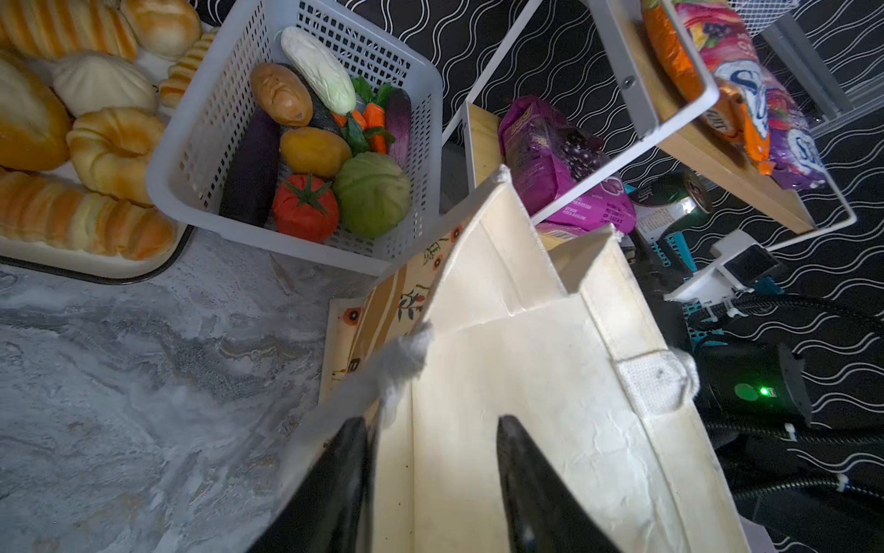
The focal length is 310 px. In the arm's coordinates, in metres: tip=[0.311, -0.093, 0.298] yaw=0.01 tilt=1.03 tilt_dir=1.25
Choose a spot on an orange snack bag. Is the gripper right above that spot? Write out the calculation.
Orange snack bag: at (713, 24)
Where the gripper would land: (297, 434)
Error right in the picture ≈ 0.171 m
Error up in the picture ≈ 0.227 m
Picture right, in the arm's axes = (cos(yaw), sin(yaw)) = (cos(0.01), sin(0.01)) = (1.000, 0.010)
Picture up, in the arm's axes = (-sin(yaw), cos(yaw)) = (-0.010, 1.000)
Move = error right × picture right + error up × picture up = 0.171 × (1.000, 0.010) + 0.227 × (-0.010, 1.000) = (0.169, 0.229) m
Target = tip + move = (0.311, -0.093) + (0.169, 0.229) = (0.480, 0.136) m
Length of the move = √(0.169² + 0.229²) = 0.285 m
Lined up (within 0.02 m)? 0.285 ≥ 0.02, so no
